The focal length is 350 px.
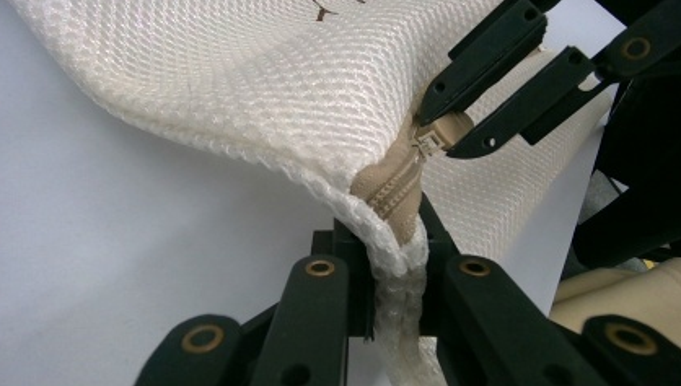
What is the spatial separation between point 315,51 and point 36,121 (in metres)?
0.09

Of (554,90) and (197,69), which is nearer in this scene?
(554,90)

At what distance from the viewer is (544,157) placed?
0.19 metres

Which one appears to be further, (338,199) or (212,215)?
(212,215)

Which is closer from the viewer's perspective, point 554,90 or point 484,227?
point 554,90

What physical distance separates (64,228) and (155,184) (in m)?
0.03

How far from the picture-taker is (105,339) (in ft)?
0.30

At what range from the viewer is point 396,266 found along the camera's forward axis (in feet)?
0.22

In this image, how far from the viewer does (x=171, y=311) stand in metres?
0.10

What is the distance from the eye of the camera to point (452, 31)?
0.13 metres

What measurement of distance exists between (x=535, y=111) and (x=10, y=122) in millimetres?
151

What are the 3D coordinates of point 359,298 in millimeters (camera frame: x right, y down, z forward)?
(4, 23, 76)

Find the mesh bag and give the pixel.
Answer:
(240,87)

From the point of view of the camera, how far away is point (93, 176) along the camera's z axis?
0.11 m

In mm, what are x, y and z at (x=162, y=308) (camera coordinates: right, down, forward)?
(-51, 33, 100)

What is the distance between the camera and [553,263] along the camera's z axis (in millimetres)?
169

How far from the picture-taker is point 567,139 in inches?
8.20

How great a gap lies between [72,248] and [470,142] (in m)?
0.11
